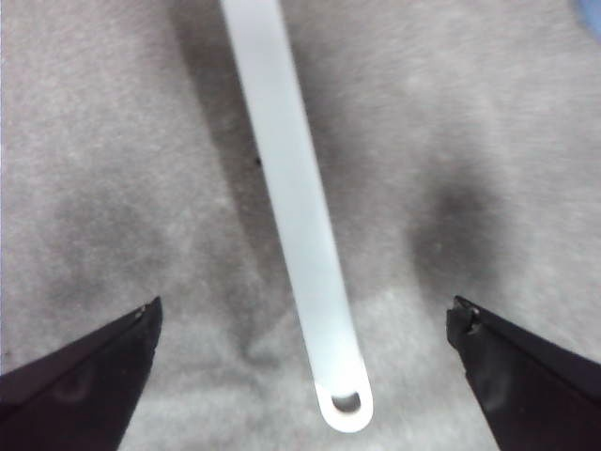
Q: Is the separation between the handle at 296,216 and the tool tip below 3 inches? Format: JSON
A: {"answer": true}
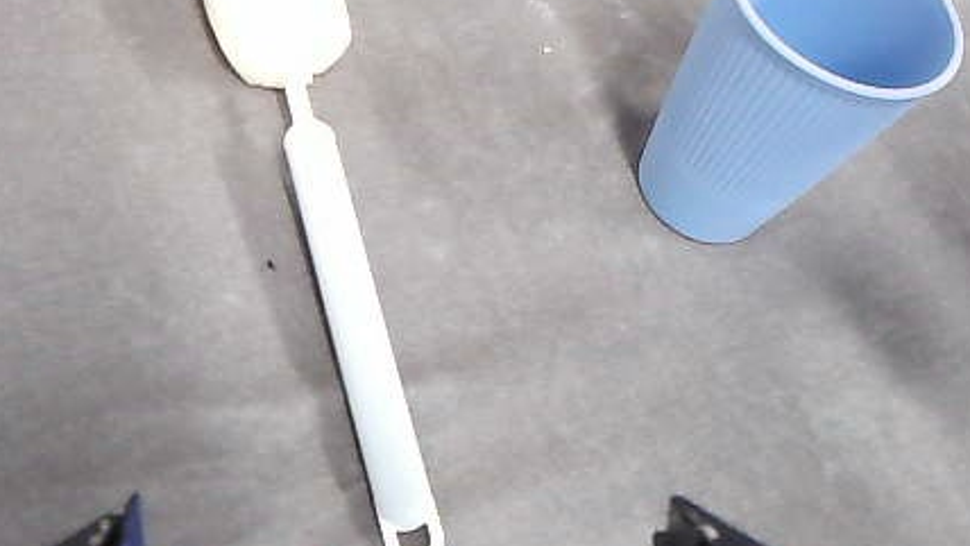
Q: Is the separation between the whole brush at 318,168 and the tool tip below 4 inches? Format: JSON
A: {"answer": false}
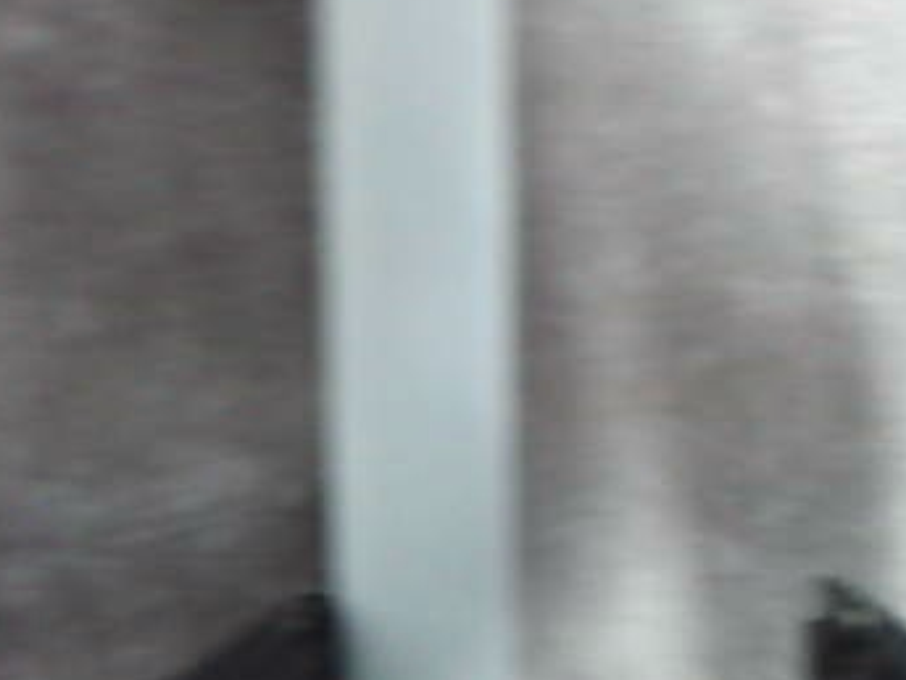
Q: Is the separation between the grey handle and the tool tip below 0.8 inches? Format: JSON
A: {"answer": false}
